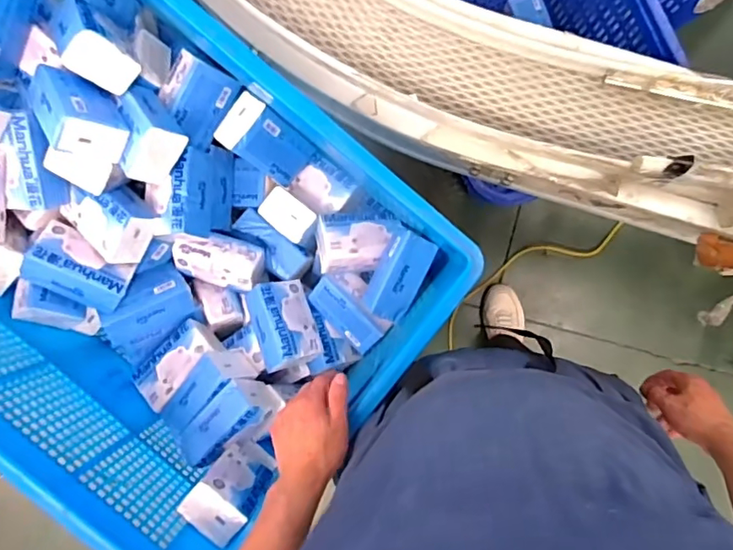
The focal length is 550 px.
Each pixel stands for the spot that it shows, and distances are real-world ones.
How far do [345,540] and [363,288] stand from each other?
57.8 cm

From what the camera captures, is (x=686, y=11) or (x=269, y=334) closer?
(x=269, y=334)

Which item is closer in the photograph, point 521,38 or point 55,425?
point 521,38

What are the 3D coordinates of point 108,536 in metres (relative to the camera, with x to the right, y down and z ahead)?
(-0.307, 0.312, 0.681)

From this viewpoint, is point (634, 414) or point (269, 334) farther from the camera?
point (269, 334)

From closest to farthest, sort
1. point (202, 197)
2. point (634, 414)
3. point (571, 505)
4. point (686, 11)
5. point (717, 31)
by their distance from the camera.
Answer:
point (571, 505), point (634, 414), point (202, 197), point (686, 11), point (717, 31)

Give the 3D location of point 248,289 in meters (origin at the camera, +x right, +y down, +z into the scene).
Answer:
(-0.198, 0.025, 0.946)

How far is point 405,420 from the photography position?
1.687 feet

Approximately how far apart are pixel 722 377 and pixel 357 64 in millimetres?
1295

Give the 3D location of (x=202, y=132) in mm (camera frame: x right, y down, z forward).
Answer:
(-259, -225, 891)

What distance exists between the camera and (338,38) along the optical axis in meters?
0.697

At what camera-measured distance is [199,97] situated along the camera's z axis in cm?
86.5

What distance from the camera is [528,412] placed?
0.447 meters

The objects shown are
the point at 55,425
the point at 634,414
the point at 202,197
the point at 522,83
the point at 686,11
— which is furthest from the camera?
the point at 686,11

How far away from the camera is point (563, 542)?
0.930ft

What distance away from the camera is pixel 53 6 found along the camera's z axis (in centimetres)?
87.2

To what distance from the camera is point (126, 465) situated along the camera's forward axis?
78.5 cm

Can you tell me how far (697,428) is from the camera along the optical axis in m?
0.588

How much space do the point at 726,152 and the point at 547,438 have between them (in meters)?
0.474

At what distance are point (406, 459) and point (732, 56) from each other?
1.528 m

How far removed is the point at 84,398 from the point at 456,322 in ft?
2.891

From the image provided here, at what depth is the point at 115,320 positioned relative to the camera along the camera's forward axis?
35.33 inches

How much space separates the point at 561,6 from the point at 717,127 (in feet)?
2.823
